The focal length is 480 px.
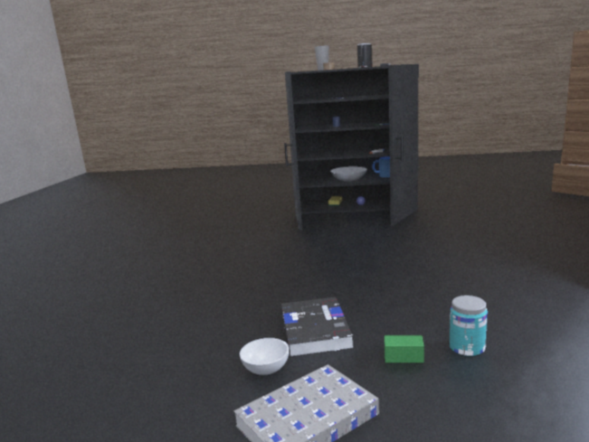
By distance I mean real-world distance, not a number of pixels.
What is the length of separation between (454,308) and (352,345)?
268mm

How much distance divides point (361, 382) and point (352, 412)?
151 mm

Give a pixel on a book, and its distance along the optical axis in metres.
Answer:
(315, 326), 1.249 metres

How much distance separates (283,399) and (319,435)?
0.124 m

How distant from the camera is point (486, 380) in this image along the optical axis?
1022 millimetres

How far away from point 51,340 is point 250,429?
756 millimetres

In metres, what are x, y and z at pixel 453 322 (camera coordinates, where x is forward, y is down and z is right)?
(1.117, 0.239, 0.376)

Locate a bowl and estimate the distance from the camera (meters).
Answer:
(264, 355), 1.177 meters

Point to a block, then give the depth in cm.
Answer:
(403, 349), 110.6 cm

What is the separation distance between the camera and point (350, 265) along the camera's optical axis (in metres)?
1.729

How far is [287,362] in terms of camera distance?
1.159m

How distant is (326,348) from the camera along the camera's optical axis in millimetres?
1191

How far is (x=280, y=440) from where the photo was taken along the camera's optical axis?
85.6 cm

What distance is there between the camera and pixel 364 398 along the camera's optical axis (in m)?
0.949

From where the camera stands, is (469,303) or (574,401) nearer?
(574,401)

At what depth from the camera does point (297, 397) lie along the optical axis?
3.186 ft

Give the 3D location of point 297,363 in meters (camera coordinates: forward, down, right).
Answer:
(1.151, 0.343, 0.007)

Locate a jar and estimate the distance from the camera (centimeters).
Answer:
(468, 325), 109.1 centimeters

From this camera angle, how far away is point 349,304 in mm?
1432

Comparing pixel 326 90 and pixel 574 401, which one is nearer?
pixel 574 401

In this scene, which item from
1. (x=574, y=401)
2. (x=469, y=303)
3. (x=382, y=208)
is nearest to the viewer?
(x=574, y=401)
